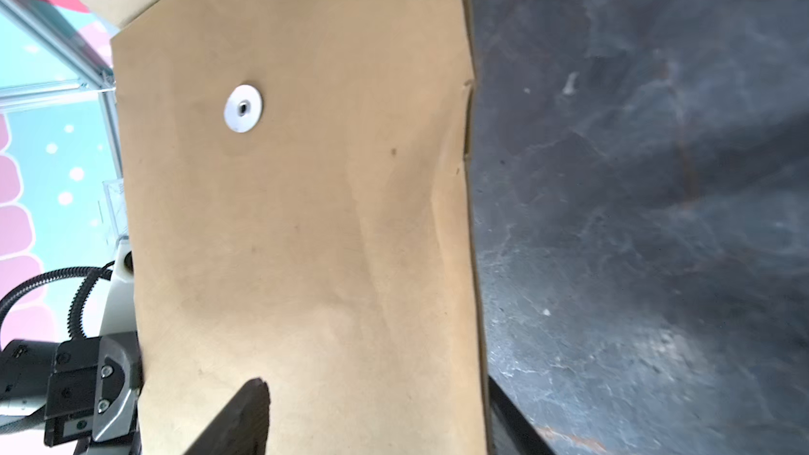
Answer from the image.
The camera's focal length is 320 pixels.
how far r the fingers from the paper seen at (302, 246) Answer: I estimate 6.3 centimeters.
